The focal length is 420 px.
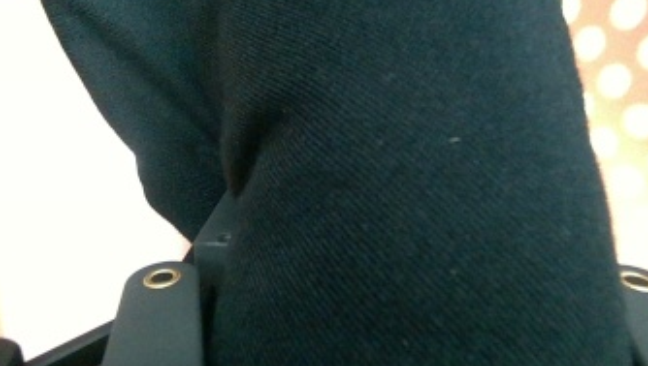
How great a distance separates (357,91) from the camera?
6.4cm

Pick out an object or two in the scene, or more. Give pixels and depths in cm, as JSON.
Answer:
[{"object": "black woven cloth", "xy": [408, 165], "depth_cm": 6.0}]

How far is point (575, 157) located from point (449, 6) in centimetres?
3.0

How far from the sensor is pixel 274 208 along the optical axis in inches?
2.67

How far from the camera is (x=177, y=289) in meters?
0.083

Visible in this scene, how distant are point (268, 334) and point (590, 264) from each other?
0.048 meters

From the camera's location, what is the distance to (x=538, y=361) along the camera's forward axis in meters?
0.055

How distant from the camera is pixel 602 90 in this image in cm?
13.6

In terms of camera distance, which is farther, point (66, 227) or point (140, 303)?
point (66, 227)

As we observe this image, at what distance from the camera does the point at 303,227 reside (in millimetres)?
64

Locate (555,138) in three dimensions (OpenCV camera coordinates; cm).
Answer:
(3.5, -0.7, 6.2)

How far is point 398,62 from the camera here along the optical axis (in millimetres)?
64

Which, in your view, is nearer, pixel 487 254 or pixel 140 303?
pixel 487 254

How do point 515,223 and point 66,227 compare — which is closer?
point 515,223

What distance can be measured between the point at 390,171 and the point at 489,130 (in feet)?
0.051

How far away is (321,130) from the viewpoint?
64 millimetres

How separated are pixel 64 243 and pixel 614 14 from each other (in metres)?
0.188

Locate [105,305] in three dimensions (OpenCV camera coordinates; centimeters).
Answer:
(-6.9, 3.9, 13.5)
